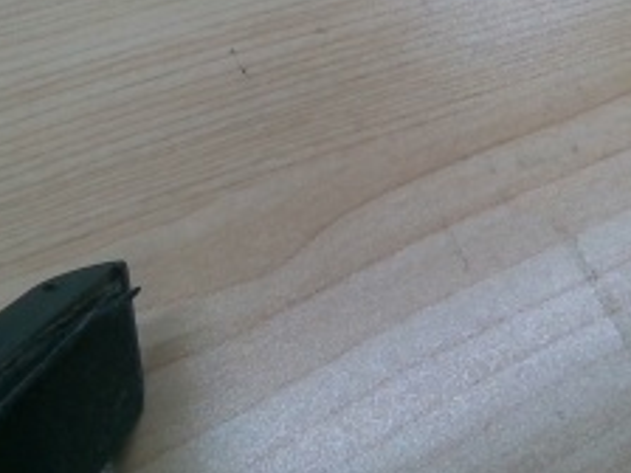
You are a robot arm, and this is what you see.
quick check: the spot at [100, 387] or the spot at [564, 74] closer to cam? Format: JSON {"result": "spot at [100, 387]"}
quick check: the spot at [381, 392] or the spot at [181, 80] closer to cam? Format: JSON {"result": "spot at [381, 392]"}
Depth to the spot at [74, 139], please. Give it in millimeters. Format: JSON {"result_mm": 126}
